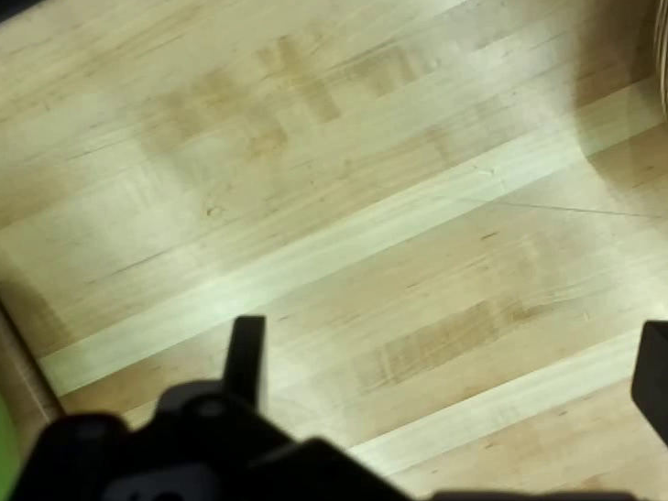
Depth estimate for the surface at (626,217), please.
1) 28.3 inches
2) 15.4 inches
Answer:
2
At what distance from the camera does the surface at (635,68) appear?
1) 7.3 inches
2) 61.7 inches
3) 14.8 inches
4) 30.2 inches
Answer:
3
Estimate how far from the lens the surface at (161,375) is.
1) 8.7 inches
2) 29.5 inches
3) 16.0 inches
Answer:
3
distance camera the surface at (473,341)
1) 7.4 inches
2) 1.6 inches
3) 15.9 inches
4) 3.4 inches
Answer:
3
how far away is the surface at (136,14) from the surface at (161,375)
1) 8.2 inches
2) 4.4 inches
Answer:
1
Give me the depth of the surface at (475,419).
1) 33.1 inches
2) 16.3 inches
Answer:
2
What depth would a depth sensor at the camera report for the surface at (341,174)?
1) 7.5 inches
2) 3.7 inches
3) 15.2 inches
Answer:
3
